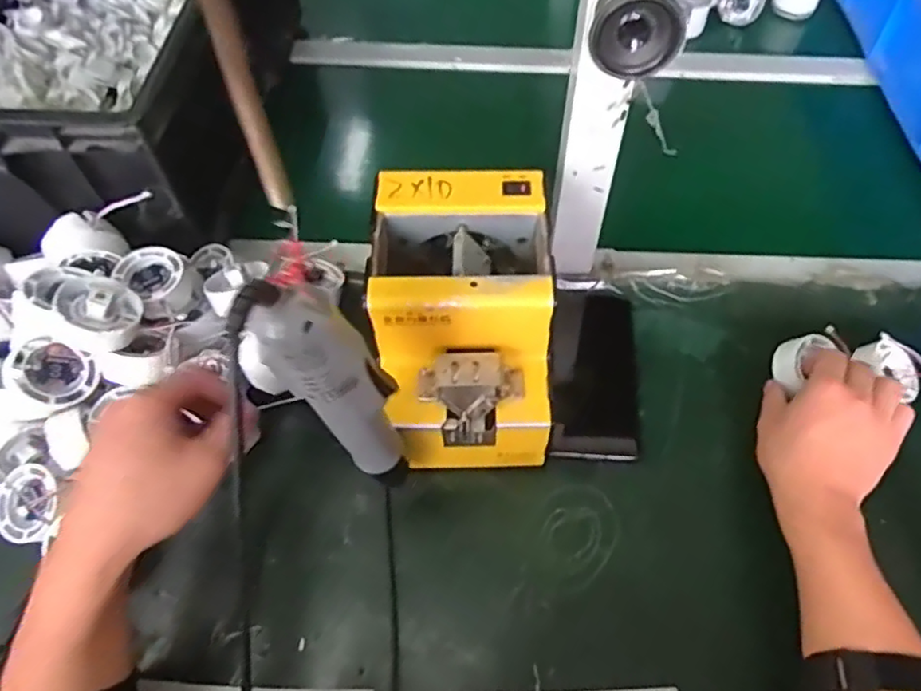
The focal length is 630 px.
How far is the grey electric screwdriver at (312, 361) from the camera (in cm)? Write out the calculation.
Edge pixels: (262, 278), (397, 476)
Actual span across the line of sight ≈ 13.1 cm
Apparent span = √((397 - 262)² + (476 - 278)²) = 240 px
Distance = focal length × actual span / apparent span = 630 × 13.1 / 240 = 34.4 cm
